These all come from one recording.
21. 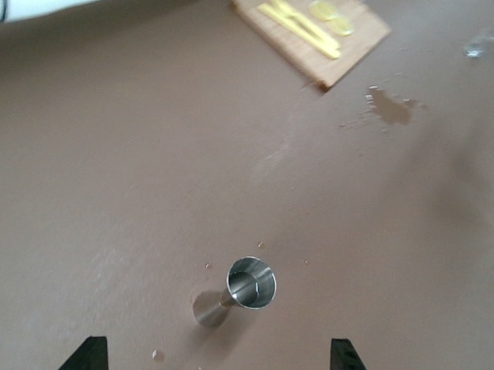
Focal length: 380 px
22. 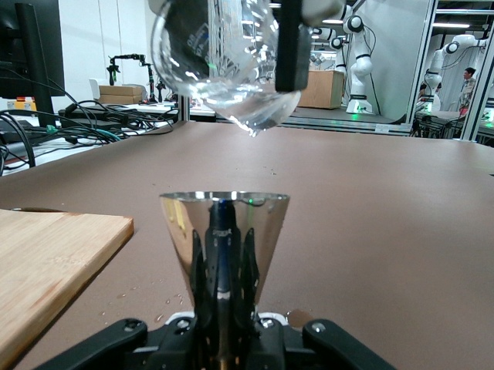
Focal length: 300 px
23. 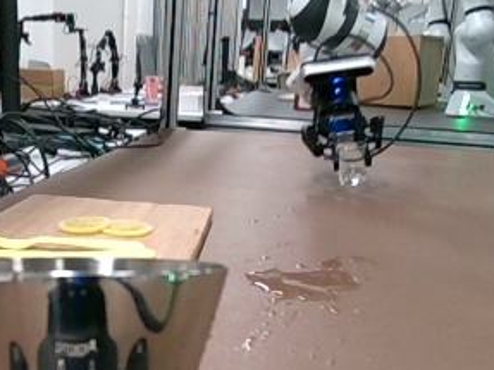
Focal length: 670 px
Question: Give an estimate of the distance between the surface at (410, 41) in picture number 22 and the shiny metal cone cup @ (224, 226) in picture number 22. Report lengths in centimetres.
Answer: 222.8 centimeters.

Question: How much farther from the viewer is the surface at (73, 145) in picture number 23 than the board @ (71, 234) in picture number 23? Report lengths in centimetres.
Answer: 69.2 centimeters.

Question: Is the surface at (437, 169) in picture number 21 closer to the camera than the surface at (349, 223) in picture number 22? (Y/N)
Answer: N.

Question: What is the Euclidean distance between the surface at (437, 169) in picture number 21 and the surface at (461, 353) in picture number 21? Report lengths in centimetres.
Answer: 33.9 centimeters.

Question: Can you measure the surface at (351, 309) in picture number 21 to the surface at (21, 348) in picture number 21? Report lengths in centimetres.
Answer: 38.4 centimeters.

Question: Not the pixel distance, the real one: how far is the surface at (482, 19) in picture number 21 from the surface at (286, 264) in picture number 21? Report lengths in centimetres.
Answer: 117.6 centimeters.

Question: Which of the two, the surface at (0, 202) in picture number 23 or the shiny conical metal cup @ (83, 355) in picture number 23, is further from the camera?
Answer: The surface at (0, 202) in picture number 23.

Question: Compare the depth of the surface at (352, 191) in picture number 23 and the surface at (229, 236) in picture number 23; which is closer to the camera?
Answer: The surface at (229, 236) in picture number 23.

